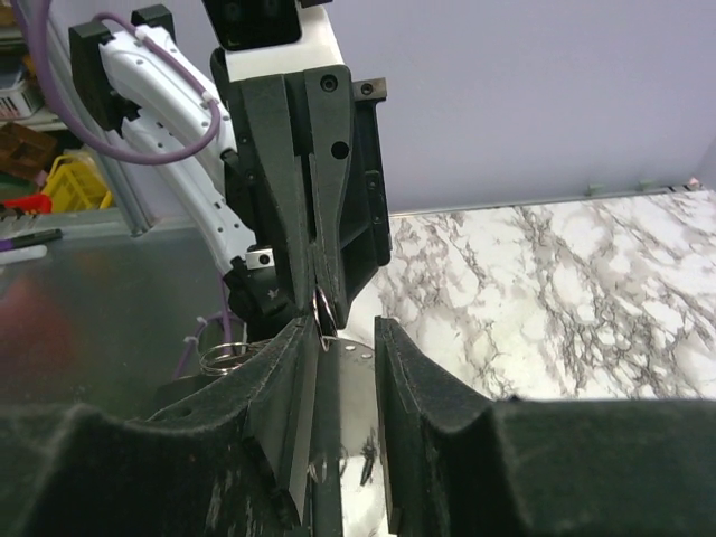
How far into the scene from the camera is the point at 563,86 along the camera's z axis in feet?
2.282

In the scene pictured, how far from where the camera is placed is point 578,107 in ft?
2.371

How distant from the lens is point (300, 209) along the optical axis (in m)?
0.180

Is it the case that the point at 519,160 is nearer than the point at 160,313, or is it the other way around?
the point at 160,313

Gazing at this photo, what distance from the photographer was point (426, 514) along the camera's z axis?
2.23 inches

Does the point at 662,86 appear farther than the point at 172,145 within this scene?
Yes

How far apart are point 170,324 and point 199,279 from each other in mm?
91

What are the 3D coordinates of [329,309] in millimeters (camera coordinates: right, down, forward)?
(-12, 14, 159)

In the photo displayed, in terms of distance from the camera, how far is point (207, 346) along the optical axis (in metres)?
0.590

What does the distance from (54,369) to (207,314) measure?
0.206 meters

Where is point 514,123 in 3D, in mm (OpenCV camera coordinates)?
(256, -249, 732)

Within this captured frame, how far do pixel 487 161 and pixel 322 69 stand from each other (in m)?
0.636

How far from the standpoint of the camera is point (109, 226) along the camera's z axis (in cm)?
78.1

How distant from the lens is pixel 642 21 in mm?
638

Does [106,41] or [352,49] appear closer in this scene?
[106,41]

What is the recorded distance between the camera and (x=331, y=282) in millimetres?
162

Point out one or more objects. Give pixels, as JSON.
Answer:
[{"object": "keyring", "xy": [322, 309]}]

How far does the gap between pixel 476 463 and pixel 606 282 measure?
701mm
